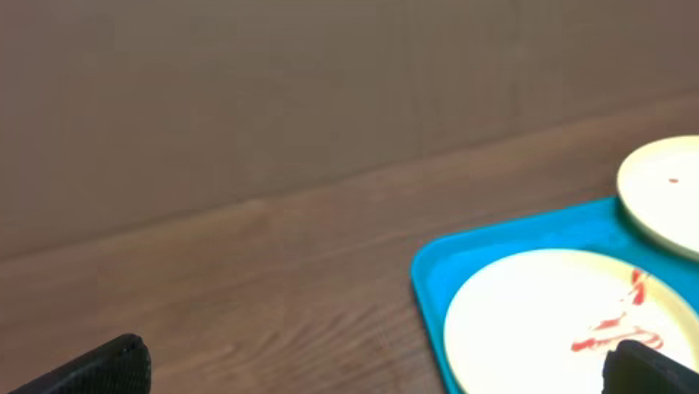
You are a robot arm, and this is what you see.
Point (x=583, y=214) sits 0.471 m from the camera.
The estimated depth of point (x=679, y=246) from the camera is 0.395 m.
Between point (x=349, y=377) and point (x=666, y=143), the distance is 0.421 m.
